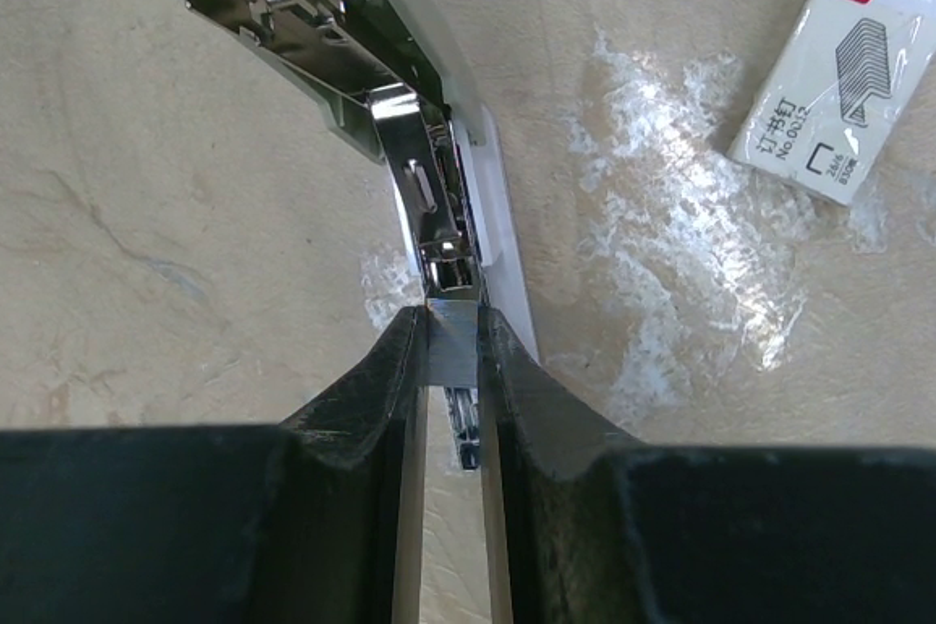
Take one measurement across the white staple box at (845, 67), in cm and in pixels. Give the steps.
Real span ≈ 2.9 cm
Opposite edges: (791, 39), (907, 100)
Span in the image = √((907 − 791)² + (100 − 39)²) = 131 px
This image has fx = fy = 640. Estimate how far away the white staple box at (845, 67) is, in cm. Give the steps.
Distance from the camera = focal length × real span ÷ span in the image = 640 × 2.9 ÷ 131 = 14.2 cm
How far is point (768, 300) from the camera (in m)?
0.174
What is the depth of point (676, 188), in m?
0.172
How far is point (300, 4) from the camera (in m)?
0.080
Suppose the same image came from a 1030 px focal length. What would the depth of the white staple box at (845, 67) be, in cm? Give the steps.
Distance from the camera = focal length × real span ÷ span in the image = 1030 × 2.9 ÷ 131 = 22.8 cm
